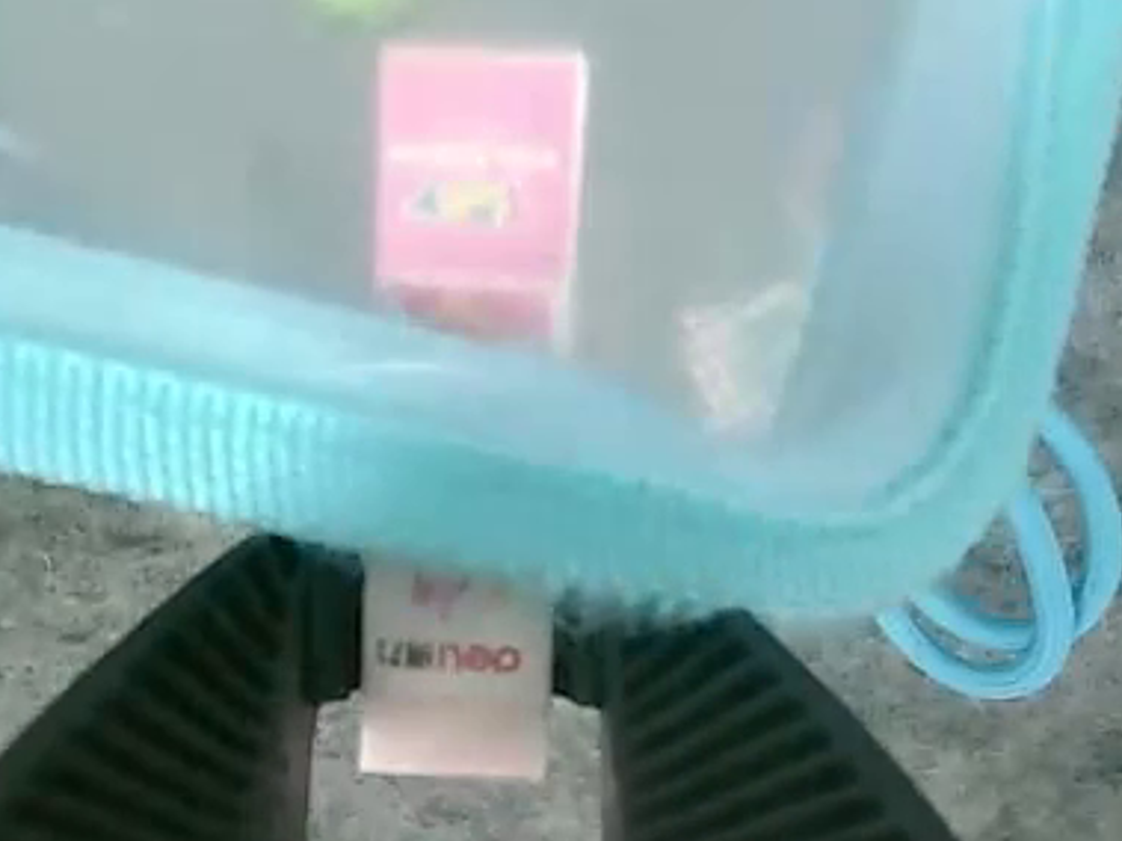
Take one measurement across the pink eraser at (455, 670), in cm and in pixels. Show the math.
Real size ≈ 1.7 cm
Opposite edges: (362, 667), (551, 675)
Apparent size = sqrt((551 - 362)^2 + (675 - 667)^2) = 189 px
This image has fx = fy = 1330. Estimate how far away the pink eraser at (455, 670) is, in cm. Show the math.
Distance from the camera = focal length * real size / apparent size = 1330 * 1.7 / 189 = 12.0 cm
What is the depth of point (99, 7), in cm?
16.6
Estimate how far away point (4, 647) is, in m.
0.23
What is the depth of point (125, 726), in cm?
9.3
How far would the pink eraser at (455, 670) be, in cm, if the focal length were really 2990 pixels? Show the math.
Distance from the camera = focal length * real size / apparent size = 2990 * 1.7 / 189 = 26.9 cm
